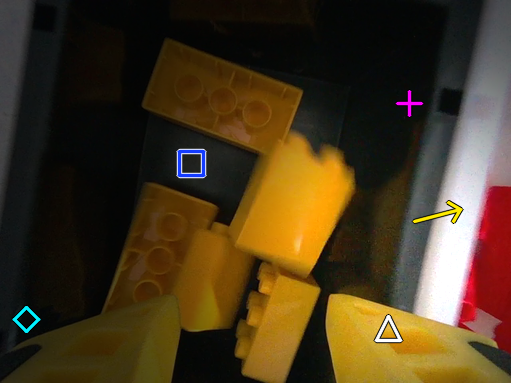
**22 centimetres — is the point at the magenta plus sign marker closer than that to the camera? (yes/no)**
yes

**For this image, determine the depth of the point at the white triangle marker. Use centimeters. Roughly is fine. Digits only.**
7

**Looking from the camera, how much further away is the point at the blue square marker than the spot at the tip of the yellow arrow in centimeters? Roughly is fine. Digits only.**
7

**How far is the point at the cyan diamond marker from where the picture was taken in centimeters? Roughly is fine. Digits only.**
9

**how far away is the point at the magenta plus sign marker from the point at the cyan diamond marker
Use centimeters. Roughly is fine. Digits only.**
13

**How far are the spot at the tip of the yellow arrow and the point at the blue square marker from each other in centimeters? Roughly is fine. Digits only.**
12

